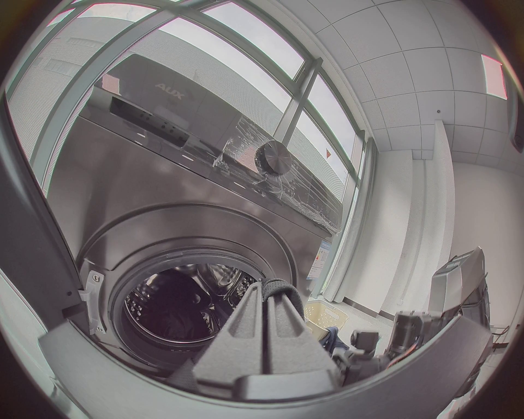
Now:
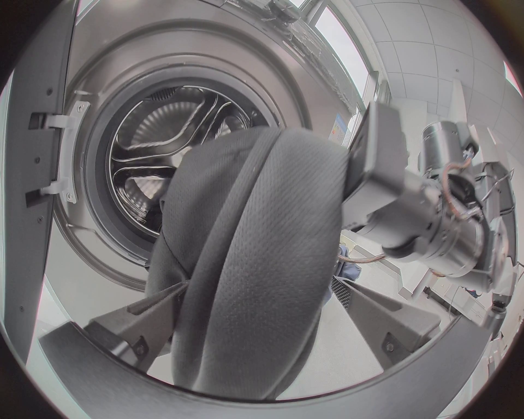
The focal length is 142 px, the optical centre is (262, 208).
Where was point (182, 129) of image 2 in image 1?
hidden
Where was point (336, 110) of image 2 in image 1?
[321, 238]
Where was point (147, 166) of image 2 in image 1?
hidden
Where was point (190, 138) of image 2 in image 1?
hidden
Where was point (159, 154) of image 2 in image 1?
hidden
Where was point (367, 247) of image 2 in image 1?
[365, 305]
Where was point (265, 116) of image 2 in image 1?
[253, 276]
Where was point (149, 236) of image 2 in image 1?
[159, 343]
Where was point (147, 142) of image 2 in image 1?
hidden
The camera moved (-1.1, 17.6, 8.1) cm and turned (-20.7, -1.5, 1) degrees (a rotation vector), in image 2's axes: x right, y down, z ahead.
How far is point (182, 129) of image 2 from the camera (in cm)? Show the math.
Same point in image 1: hidden, so can't triangulate
Depth: about 36.2 cm
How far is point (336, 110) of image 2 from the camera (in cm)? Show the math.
Same point in image 1: (321, 238)
Lens distortion: too large to triangulate
Depth: about 26.2 cm
